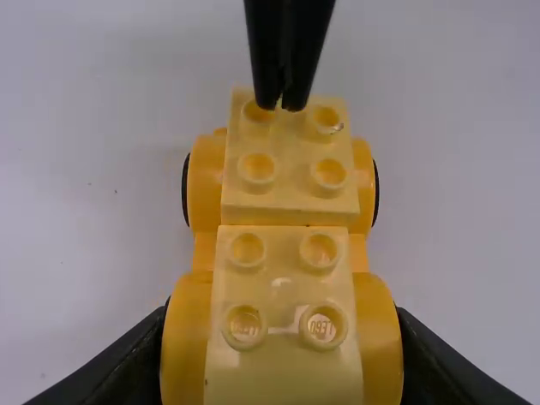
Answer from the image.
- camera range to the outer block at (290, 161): 85 millimeters
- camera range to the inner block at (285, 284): 74 millimeters
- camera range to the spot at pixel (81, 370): 59 millimeters
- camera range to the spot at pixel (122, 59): 170 millimeters
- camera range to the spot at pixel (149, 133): 146 millimeters
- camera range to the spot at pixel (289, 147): 86 millimeters
